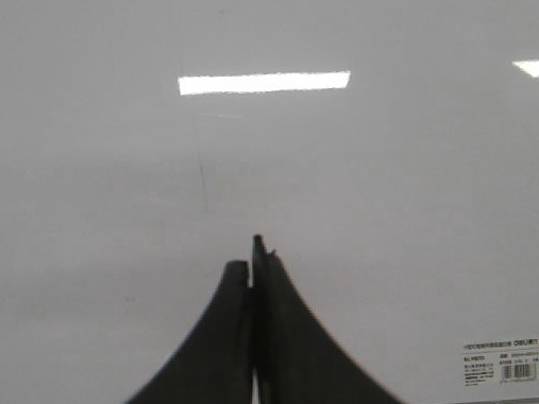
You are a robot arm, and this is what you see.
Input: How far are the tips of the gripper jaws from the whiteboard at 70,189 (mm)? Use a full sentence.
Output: Distance from the claw tips to the whiteboard at 70,189 is estimated at 228 millimetres.
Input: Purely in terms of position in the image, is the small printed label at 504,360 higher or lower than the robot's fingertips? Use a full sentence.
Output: The small printed label at 504,360 is lower in the image.
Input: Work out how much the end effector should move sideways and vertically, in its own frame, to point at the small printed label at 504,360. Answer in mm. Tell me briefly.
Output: You'd move 163 millimetres right and 173 millimetres down.
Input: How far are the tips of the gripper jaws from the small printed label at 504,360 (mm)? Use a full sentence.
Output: Distance from the claw tips to the small printed label at 504,360 is estimated at 296 millimetres.
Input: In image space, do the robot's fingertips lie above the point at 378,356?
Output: Yes.
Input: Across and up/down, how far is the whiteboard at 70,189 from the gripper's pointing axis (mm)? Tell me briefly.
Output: It's 110 millimetres left and 59 millimetres down.
